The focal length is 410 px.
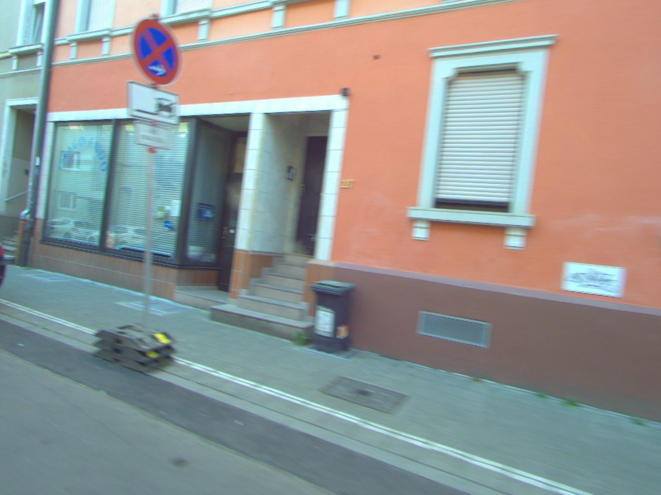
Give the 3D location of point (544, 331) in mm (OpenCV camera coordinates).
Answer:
(2499, 947, 4662)

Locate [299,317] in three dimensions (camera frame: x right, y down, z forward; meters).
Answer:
(-0.46, 1.01, 6.15)

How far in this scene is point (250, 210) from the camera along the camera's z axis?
6.93m

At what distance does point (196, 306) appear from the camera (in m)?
7.38

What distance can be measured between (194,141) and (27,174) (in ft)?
21.4

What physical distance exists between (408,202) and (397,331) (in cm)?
171

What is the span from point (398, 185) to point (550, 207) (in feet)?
6.42

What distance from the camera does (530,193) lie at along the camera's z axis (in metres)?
4.93

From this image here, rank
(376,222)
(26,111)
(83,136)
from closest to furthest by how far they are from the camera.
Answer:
(376,222) < (83,136) < (26,111)

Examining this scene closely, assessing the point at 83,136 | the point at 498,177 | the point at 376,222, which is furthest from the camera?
the point at 83,136

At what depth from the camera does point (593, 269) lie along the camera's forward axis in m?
4.58

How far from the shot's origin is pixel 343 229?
6.12m

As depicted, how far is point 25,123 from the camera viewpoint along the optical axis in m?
11.1

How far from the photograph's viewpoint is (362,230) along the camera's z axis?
19.6ft

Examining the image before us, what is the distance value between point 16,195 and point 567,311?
1297 cm

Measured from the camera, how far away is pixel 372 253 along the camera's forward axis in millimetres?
5870

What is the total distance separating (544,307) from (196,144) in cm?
642

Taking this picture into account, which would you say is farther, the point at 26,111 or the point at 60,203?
the point at 26,111

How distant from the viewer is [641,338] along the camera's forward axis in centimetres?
423

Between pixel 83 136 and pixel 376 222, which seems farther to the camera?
pixel 83 136

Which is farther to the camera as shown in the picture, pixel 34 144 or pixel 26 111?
pixel 26 111

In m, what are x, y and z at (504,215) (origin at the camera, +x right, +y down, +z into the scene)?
(2.14, -0.38, 4.97)

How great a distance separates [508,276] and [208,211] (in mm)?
5704
